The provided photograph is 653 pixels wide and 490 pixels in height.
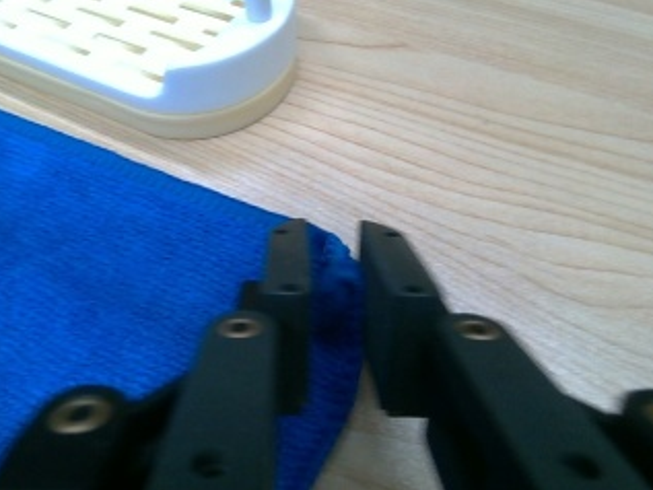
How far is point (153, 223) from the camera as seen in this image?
0.12 metres

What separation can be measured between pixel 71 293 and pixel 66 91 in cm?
7.1

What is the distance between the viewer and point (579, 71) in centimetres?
15.7

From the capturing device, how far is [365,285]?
0.09 m

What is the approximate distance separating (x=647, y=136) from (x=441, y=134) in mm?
63

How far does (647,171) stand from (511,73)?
0.171ft

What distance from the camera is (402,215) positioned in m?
0.13

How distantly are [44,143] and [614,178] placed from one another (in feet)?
0.56

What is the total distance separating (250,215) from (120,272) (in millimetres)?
37

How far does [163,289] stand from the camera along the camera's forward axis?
110 millimetres

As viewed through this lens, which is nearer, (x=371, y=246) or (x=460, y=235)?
(x=371, y=246)

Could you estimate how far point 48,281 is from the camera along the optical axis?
4.32 inches

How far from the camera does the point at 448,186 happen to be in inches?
5.18

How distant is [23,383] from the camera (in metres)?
0.10

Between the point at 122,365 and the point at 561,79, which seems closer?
the point at 122,365

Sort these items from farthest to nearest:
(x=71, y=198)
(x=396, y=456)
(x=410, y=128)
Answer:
(x=410, y=128), (x=71, y=198), (x=396, y=456)

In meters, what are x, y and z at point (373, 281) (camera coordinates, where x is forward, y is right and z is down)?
(0.084, 0.009, 0.007)

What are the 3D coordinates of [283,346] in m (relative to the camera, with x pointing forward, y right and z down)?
(0.073, -0.007, 0.017)

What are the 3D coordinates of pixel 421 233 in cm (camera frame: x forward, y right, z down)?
(12.3, 2.5, -0.3)

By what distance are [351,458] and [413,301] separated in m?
0.04

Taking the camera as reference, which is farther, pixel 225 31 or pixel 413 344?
pixel 225 31

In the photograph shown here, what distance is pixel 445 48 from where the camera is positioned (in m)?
0.16

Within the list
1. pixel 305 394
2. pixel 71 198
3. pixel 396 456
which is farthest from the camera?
pixel 71 198
